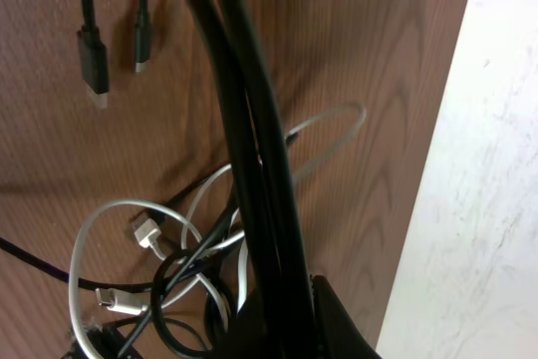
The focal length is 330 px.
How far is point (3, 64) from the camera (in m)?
0.170
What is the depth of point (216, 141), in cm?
26.7
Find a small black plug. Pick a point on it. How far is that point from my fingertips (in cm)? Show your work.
Where the fingertips would meet: pixel (291, 294), depth ≈ 9.5 cm
Small black plug: pixel (94, 60), depth ≈ 19.0 cm
Forward = object depth − fingertip depth = 19.0 − 9.5 = 9.5 cm
Right of the fingertips ≈ -11.7 cm
Down from the fingertips ≈ -10.4 cm
Total distance = √(forward² + right² + down²) = √(9.5² + (-11.7)² + (-10.4)²) = 18.3 cm
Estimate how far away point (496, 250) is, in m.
0.453
